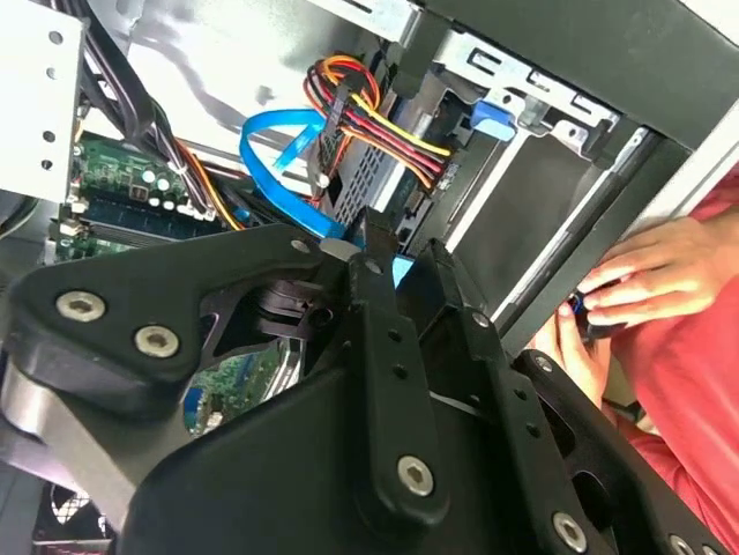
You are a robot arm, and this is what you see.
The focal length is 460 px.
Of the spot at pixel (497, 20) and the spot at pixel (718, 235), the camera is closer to the spot at pixel (497, 20).
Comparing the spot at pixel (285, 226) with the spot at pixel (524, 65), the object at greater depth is the spot at pixel (524, 65).
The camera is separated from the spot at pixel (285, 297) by 110 millimetres.
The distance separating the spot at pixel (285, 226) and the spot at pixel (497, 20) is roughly 92 millimetres.
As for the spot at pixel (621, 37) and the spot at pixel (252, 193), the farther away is the spot at pixel (252, 193).
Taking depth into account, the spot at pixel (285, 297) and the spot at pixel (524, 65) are 114 millimetres apart.
